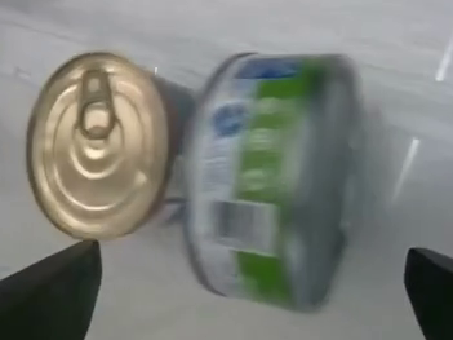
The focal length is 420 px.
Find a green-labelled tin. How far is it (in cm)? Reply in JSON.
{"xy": [271, 182], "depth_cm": 11.5}
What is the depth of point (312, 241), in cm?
12.0
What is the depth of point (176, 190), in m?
0.195
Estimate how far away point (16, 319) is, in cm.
6.8
